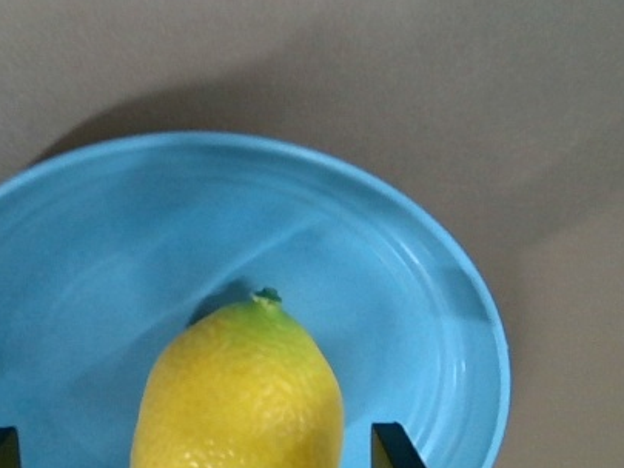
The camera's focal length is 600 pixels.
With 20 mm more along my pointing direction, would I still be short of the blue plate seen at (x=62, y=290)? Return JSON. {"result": true}
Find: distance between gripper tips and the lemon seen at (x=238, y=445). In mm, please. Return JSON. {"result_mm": 12}
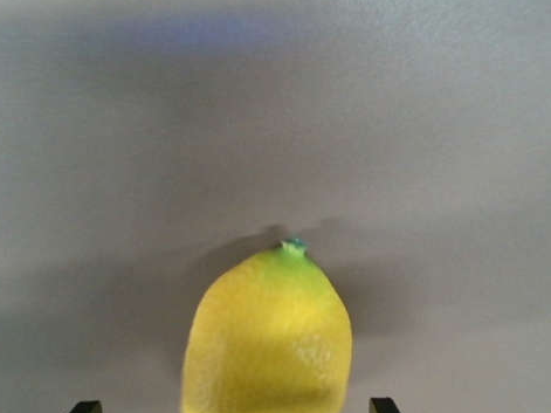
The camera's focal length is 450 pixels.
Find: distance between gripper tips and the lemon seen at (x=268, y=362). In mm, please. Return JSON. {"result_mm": 28}
